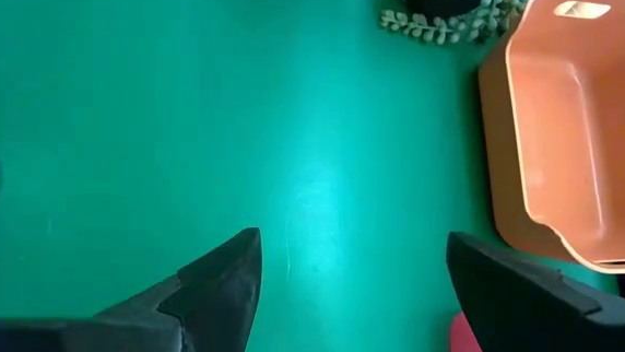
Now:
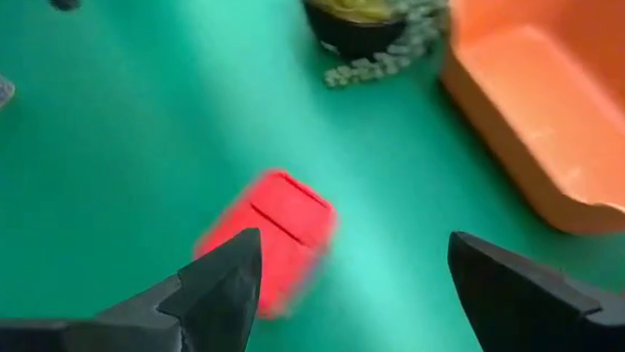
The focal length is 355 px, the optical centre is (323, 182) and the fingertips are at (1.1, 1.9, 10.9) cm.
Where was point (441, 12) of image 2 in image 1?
[510, 9]
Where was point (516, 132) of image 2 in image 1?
[513, 141]
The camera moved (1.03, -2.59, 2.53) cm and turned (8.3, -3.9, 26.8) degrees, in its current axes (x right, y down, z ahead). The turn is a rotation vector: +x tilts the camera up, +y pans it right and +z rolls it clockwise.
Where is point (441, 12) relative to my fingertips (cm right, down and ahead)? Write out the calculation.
In image 1: (510, 9)
Lens distortion: small, but the parallax is too slight for a reliable depth
Estimated depth ≈ 27.7 cm
Right of the camera ≈ 9.3 cm
Down from the camera ≈ -13.4 cm
From the fingertips = (right, down, depth) − fingertips = (9.3, -13.4, 27.7) − (1.1, 1.9, 10.9) = (8.2, -15.3, 16.8) cm
Between the fingers? no
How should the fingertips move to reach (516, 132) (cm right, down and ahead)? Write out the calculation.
In image 1: (513, 141)
Lens distortion: small
Corrected for the turn = (513, 141) rotated by (-8.3, 3.9, -26.8) degrees = (511, 102)
Disparity in y = 102 − 132 = -30 px
Pixels from centre = 102 − 182 = -80 px
Depth = (focal length × move down − pixels from centre × move ahead) ÷ disparity = (355 × (-2.59) − (-80) × 2.53) ÷ (-30) = (-919.45 − (-202.4)) ÷ (-30) = -717.05 ÷ (-30) = 23.9 cm
Right of the camera = (x − centre x) × depth ÷ focal length = (516 − 323) × 23.9 ÷ 355 = 13.0 cm
Down from the camera = (y − centre y) × depth ÷ focal length = (132 − 182) × 23.9 ÷ 355 = -3.4 cm
From the fingertips = (right, down, depth) − fingertips = (13.0, -3.4, 23.9) − (1.1, 1.9, 10.9) = (11.9, -5.3, 13.0) cm
Between the fingers? no
